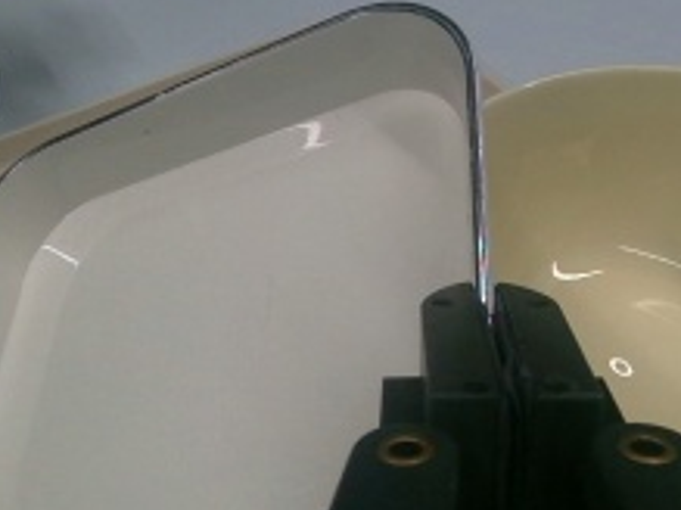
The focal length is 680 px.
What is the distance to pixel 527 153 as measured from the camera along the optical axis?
19.2cm

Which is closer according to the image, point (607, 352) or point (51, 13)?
point (607, 352)

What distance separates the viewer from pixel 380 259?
17.8cm

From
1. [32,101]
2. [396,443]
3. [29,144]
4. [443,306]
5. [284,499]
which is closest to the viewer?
[396,443]

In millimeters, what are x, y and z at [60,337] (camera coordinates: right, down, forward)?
(-81, 25, 209)

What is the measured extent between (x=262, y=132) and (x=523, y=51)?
0.513ft

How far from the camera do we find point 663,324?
0.645 feet

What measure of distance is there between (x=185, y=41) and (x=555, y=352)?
0.33 meters

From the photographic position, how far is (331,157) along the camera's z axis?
8.08 inches

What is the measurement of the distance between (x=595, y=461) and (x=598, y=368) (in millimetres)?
135

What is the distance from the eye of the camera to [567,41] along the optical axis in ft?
1.04

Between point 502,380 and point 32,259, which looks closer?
point 502,380

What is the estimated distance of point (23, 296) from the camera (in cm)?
22.4

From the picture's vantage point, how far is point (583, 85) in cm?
18.3

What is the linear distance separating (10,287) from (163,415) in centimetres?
7.9

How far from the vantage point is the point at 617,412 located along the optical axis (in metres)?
0.07

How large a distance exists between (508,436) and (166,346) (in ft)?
0.44

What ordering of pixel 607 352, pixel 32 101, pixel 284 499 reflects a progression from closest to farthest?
pixel 284 499, pixel 607 352, pixel 32 101

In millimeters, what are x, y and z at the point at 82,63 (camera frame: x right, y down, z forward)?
(-129, -97, 369)

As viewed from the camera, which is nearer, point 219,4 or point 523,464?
point 523,464

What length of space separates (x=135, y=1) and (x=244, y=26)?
3.05 inches

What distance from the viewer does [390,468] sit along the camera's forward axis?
67mm

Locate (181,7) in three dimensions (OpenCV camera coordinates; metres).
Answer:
(-0.085, -0.136, 0.396)
